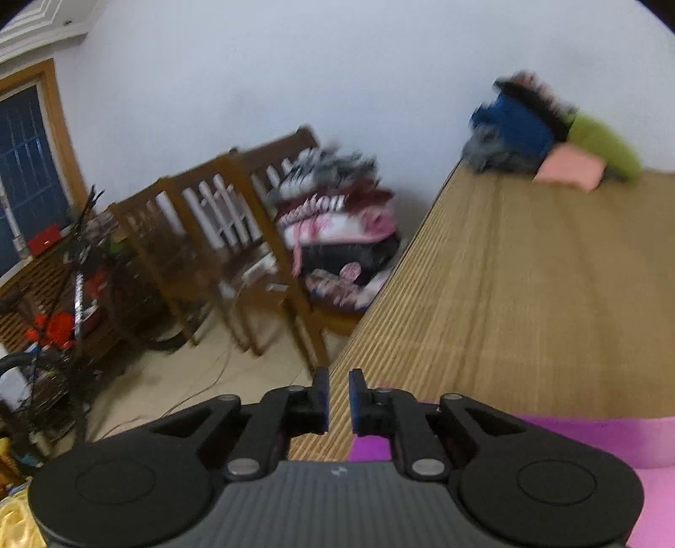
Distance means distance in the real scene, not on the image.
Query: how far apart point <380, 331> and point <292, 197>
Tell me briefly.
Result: ~56.9cm
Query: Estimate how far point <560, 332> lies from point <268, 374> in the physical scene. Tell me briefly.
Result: Best guess: 129.3cm.
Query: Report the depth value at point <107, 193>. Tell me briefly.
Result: Close to 183.1cm.
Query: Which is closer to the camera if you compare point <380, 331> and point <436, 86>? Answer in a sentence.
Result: Point <380, 331> sits closer.
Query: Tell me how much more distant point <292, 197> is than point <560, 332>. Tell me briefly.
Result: 54.2cm.
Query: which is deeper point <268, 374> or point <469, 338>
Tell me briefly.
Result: Probably point <268, 374>.
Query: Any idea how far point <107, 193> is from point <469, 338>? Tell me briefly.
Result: roughly 253.9cm
